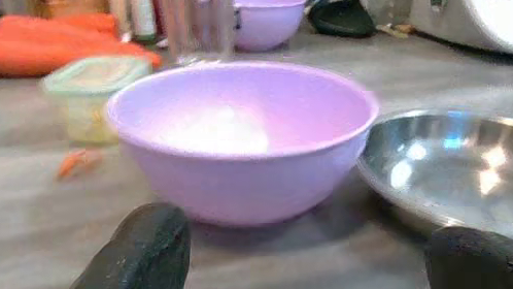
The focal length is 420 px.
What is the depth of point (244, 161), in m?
0.18
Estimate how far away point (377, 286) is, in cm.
20.1
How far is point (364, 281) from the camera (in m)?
0.20
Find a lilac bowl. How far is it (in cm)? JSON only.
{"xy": [245, 143], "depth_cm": 27.8}
